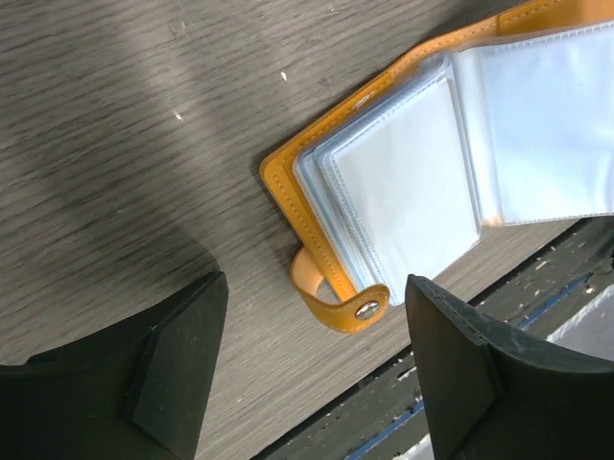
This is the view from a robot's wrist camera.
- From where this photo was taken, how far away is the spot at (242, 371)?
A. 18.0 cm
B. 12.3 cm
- A.
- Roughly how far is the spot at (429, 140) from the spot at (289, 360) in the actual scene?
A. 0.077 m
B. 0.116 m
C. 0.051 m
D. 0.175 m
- B.
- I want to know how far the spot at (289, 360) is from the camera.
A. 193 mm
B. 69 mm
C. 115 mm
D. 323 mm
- A.
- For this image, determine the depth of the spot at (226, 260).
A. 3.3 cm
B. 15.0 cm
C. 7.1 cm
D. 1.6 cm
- B.
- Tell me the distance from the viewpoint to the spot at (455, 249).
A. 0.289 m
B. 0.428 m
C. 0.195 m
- C.
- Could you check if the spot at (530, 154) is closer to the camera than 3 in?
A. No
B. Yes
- A.
